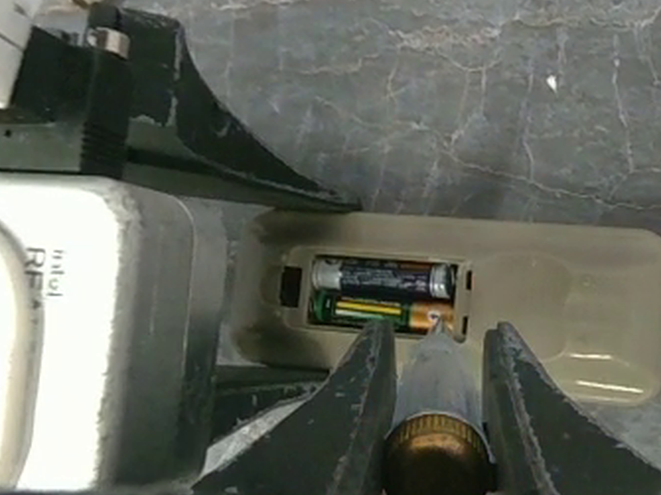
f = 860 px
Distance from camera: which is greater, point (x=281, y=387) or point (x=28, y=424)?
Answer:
Point (x=281, y=387)
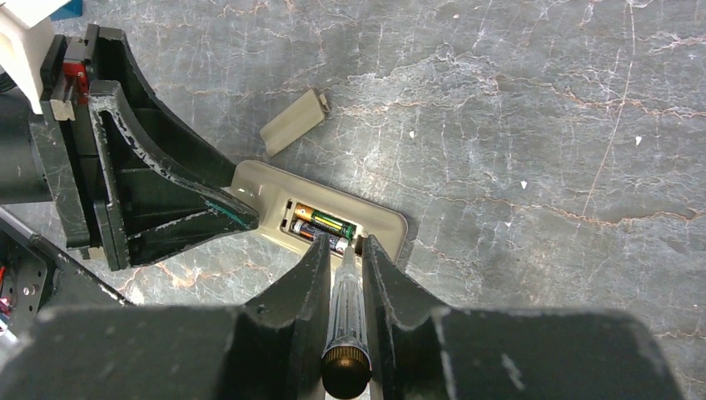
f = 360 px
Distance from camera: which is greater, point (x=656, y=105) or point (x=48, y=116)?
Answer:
Point (x=656, y=105)
